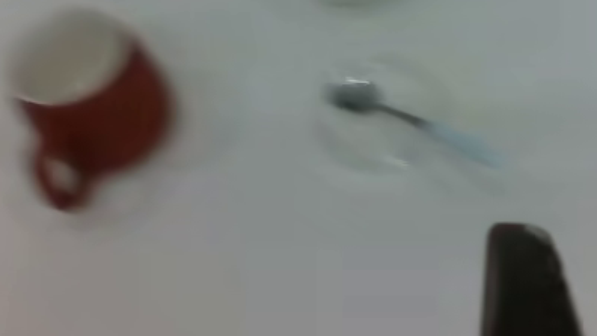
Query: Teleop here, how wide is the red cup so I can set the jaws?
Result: 8.2 cm
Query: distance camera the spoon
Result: 61.1 cm
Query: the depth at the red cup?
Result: 56.0 cm
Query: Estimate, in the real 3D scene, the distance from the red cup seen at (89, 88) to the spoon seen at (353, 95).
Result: 17.0 cm
